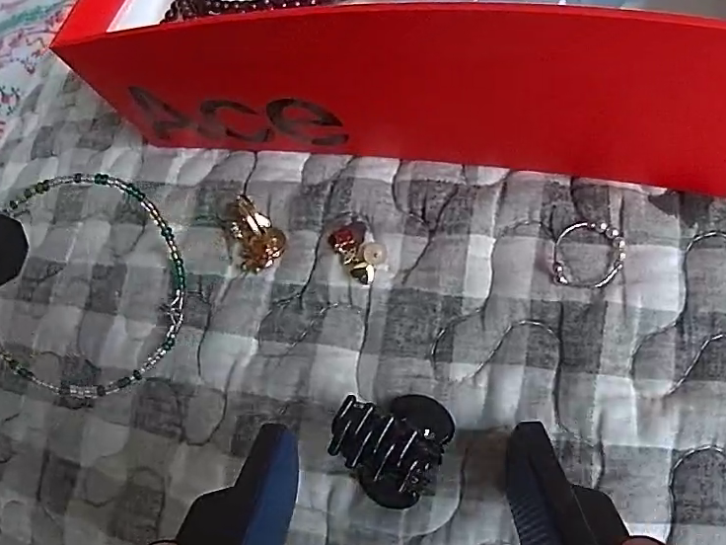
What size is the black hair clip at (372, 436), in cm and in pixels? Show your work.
Physical span ≈ 2.4 cm
Endpoints: (333, 417), (437, 467)
Apparent span = sqrt((437 - 333)^2 + (467 - 417)^2) = 115 px
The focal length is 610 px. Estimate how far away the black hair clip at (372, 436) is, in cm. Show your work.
Depth = focal length * physical span / apparent span = 610 * 2.4 / 115 = 12.7 cm
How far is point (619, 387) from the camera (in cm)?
12.6
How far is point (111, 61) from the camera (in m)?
0.144
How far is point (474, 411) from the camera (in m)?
0.133
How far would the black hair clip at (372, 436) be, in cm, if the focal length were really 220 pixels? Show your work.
Depth = focal length * physical span / apparent span = 220 * 2.4 / 115 = 4.6 cm
